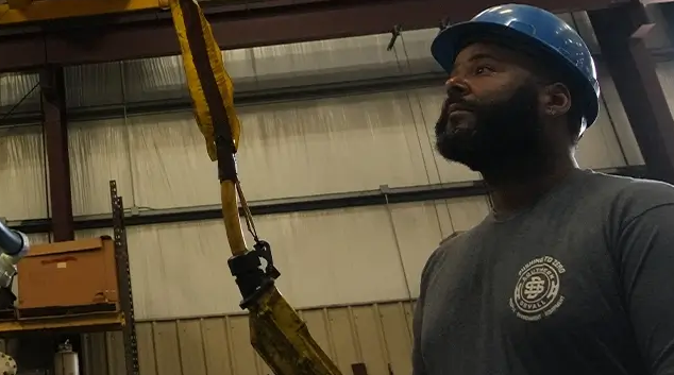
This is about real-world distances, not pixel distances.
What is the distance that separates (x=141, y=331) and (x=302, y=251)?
1.15m

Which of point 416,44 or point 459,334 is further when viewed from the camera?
point 416,44

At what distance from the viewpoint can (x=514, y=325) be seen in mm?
995

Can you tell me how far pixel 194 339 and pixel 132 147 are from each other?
1481 millimetres

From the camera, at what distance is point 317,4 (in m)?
4.37

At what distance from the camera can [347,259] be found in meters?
4.49

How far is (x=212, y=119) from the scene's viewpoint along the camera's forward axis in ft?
3.85

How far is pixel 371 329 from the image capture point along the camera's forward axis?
4255mm

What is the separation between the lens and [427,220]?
4.62m

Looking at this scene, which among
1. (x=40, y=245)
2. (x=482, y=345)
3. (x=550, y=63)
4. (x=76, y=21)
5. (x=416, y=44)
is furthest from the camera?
(x=416, y=44)

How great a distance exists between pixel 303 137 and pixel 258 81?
0.58 m

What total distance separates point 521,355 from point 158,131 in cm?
420

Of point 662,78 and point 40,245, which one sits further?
point 662,78

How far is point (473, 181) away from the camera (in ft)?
15.4

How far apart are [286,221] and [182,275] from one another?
30.7 inches

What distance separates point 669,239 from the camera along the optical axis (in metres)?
0.87

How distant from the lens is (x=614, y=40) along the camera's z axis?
15.8ft

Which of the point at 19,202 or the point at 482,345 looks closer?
the point at 482,345

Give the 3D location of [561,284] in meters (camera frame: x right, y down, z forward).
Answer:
(0.34, 0.14, 0.96)

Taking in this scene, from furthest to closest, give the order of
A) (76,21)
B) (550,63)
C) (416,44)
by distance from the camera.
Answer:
(416,44) → (76,21) → (550,63)

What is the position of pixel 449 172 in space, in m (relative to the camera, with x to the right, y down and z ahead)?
(0.83, -0.11, 4.77)

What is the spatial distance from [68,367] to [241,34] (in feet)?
7.36

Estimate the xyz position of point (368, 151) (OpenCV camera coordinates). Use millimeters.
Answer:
(234, -264, 4799)
